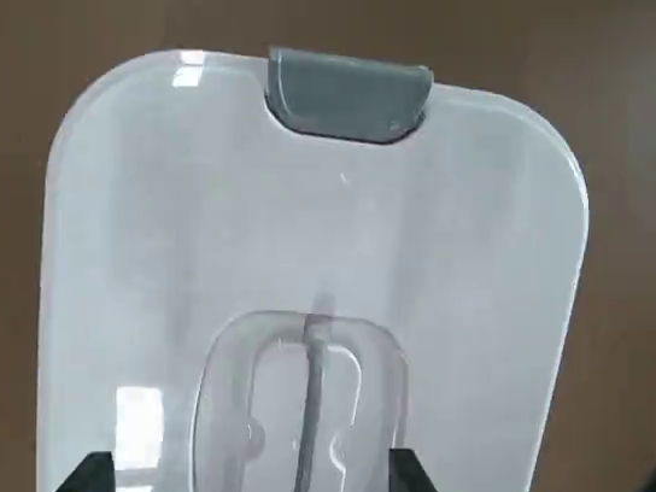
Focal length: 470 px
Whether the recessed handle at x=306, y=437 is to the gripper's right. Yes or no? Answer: Yes
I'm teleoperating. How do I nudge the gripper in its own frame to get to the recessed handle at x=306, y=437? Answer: Right: 20 mm / down: 20 mm / forward: 57 mm
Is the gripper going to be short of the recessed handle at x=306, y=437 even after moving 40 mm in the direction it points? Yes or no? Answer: Yes
